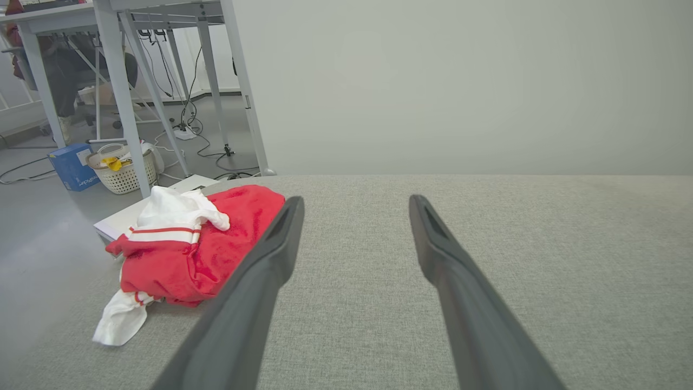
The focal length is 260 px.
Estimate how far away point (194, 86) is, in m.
2.353
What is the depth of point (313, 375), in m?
0.186
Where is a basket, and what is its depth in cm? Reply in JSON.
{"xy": [119, 180], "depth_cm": 102.6}
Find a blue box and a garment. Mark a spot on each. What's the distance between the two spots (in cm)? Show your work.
Blue box: pixel (68, 157), depth ≈ 106.2 cm
Garment: pixel (184, 255), depth ≈ 22.7 cm
Difference in the image plane ≈ 104.2 cm
Depth difference = 106.2 - 22.7 = 83.5 cm
Distance = √(difference in the image plane² + depth difference²) = √(104.2² + 83.5²) = 133.5 cm
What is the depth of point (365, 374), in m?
0.184
